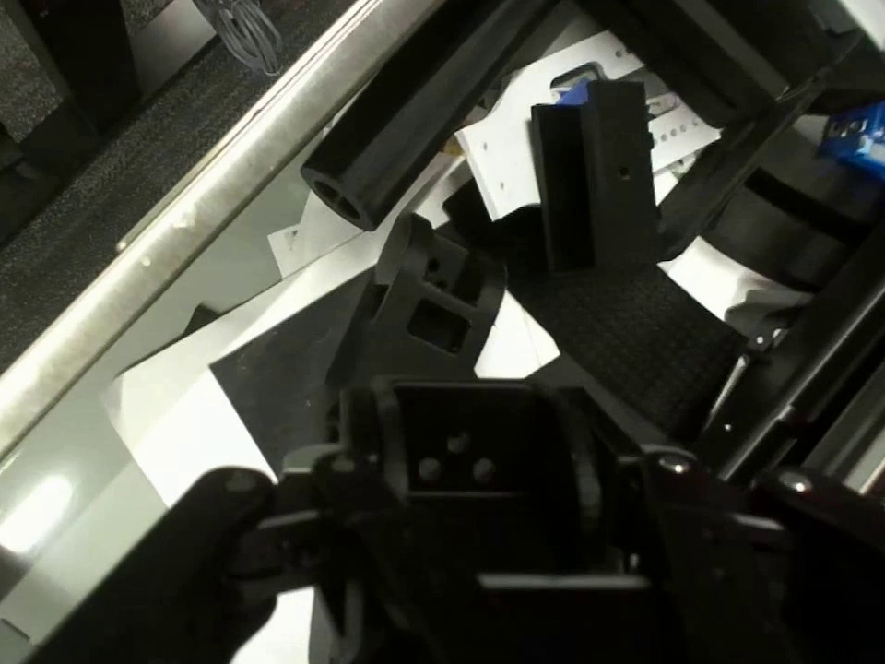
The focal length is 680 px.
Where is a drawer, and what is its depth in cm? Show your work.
Position in the image: (53, 358)
Endpoints: (68, 306), (110, 346)
Size in the image = √((110 − 68)² + (346 − 306)²) = 58 px
Actual size ≈ 1.7 cm
Depth = focal length × actual size ÷ size in the image = 680 × 1.7 ÷ 58 = 19.9 cm
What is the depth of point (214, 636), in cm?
10.3
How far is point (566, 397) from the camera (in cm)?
16.1
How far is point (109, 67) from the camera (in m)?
0.689
